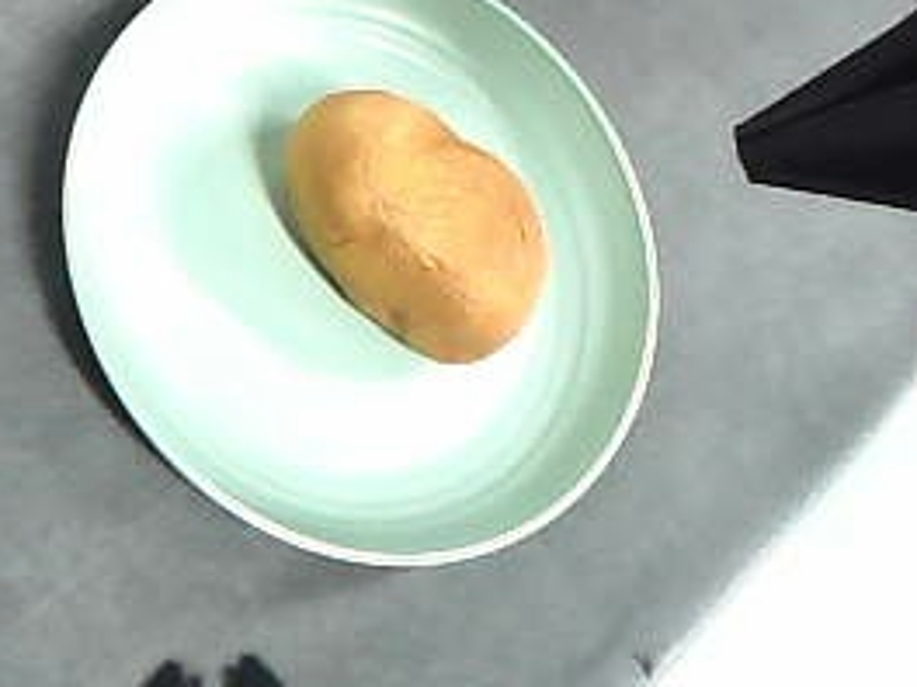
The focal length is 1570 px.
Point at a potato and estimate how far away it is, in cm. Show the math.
Pixel: (415, 220)
Endpoints: (290, 138), (532, 307)
Span in the image = sqrt((532 - 290)^2 + (307 - 138)^2) = 295 px
Physical span ≈ 9.2 cm
Distance = focal length * physical span / span in the image = 1570 * 9.2 / 295 = 49.0 cm
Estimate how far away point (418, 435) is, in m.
0.505
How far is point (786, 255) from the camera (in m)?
0.581
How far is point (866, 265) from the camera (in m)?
0.592
